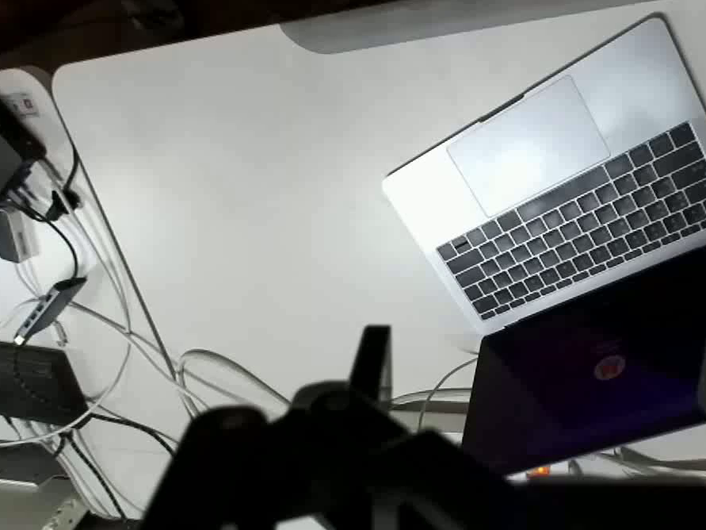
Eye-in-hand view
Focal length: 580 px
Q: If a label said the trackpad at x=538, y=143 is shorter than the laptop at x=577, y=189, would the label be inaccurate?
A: no
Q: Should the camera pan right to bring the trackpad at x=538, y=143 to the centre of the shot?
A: yes
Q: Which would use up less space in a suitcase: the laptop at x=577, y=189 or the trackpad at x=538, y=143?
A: the trackpad
